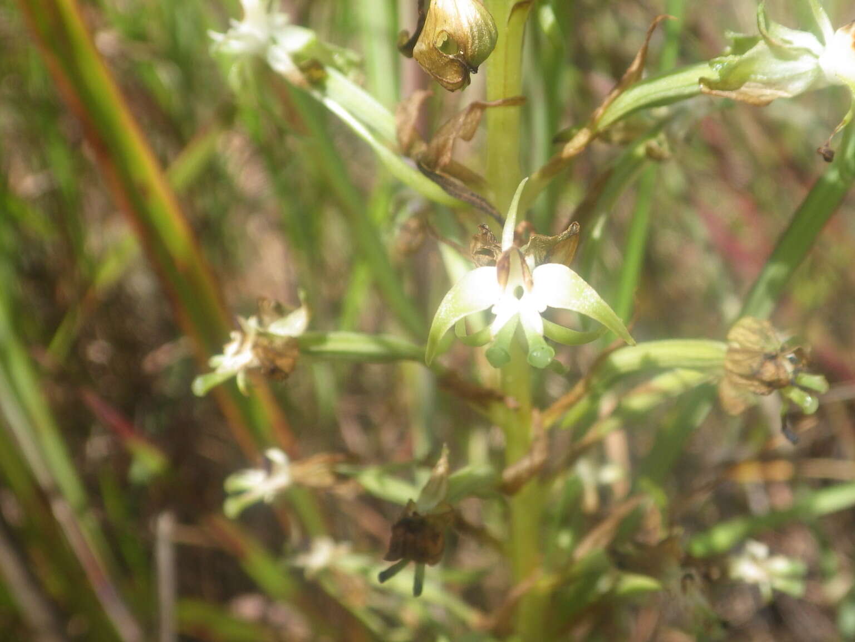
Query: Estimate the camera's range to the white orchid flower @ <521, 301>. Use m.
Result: 0.089m
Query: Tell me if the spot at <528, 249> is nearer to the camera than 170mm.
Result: yep
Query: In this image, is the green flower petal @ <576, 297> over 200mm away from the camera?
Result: nope
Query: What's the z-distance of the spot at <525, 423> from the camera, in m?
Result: 0.108m
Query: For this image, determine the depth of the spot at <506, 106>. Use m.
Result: 0.097m
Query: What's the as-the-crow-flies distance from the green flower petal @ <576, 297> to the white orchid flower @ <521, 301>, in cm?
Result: 0.5cm
